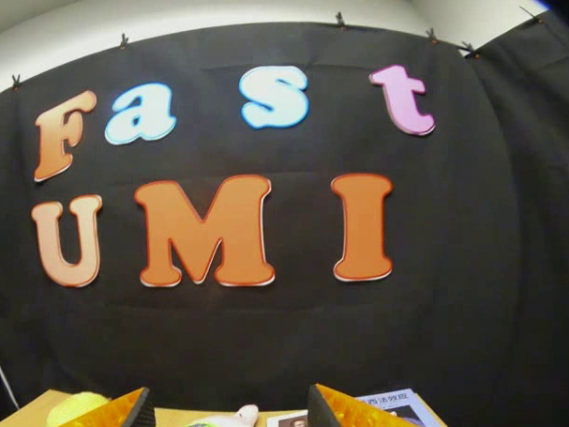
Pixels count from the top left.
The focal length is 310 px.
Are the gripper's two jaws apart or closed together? The two jaws are apart, with a gap between them.
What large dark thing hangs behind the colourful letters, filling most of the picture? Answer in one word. Curtain
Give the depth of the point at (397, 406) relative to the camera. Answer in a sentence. The distance from the camera to the point at (397, 406) is 0.46 m.
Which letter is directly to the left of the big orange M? The letter U
